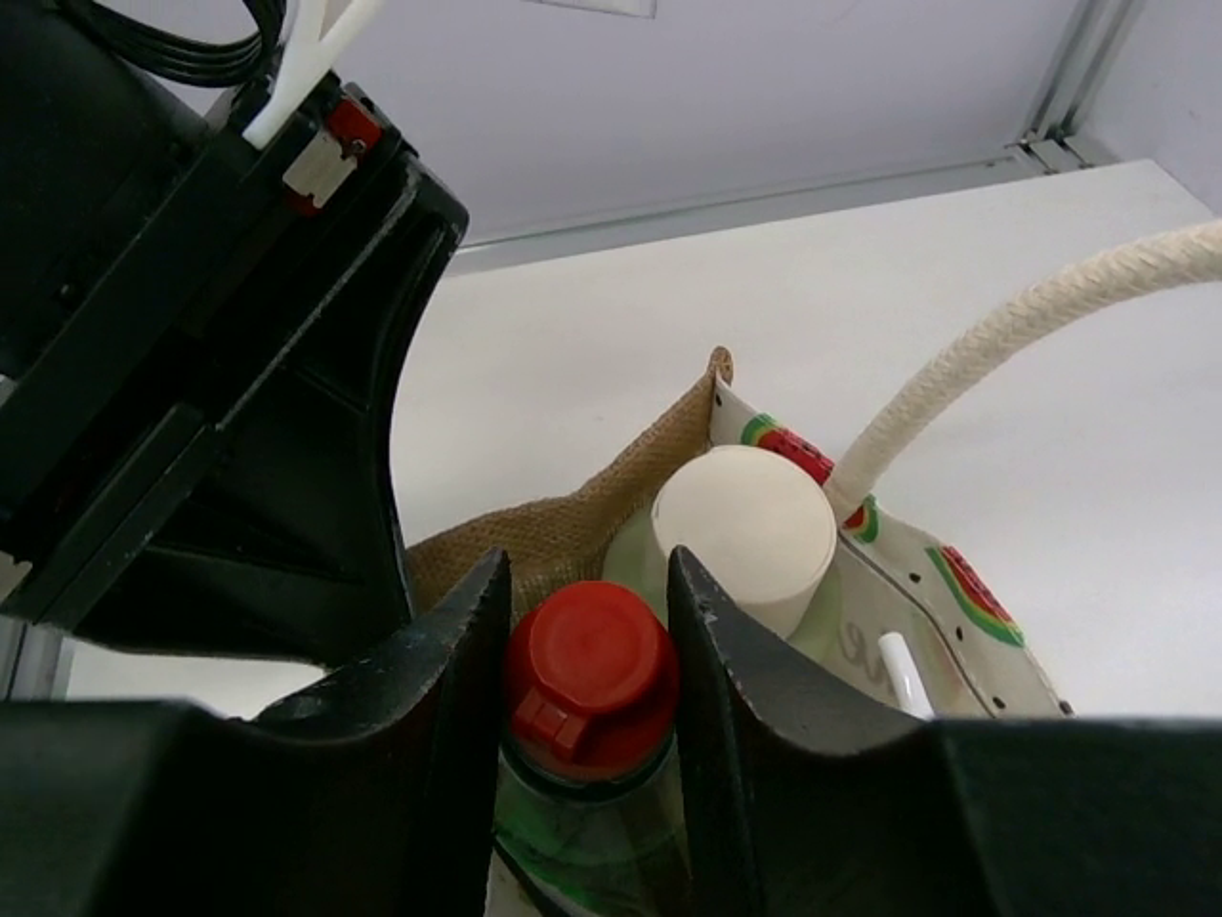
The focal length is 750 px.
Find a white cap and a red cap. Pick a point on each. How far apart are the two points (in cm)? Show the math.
White cap: pixel (757, 520), depth ≈ 19.0 cm
Red cap: pixel (592, 663), depth ≈ 11.5 cm
Offset in the image plane ≈ 4.3 cm
Depth offset = 19.0 − 11.5 = 7.5 cm
Distance = √(offset in the image plane² + depth offset²) = √(4.3² + 7.5²) = 8.6 cm
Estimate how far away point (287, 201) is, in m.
0.11
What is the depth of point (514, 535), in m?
0.20
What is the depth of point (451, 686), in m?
0.09
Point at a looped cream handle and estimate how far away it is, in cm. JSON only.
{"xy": [1180, 256], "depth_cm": 12.1}
